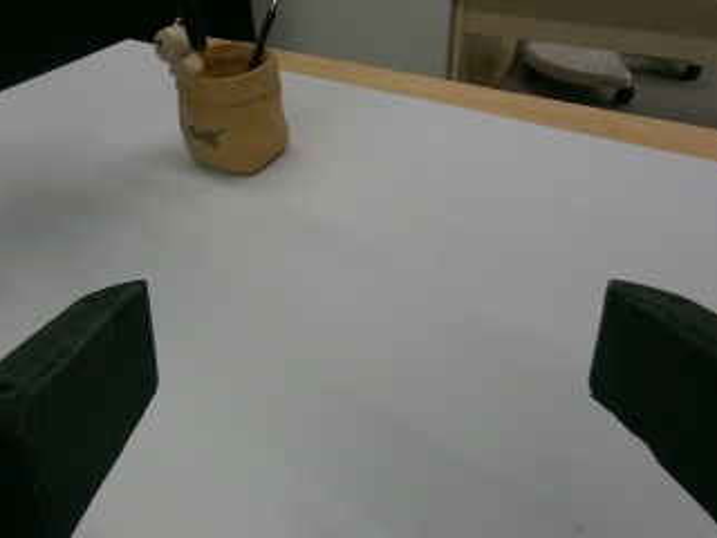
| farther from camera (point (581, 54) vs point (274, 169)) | point (581, 54) |
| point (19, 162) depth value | 15.9 in |
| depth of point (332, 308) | 10.6 in |
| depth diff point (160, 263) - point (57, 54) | -29.2 in |
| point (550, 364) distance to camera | 9.4 in |
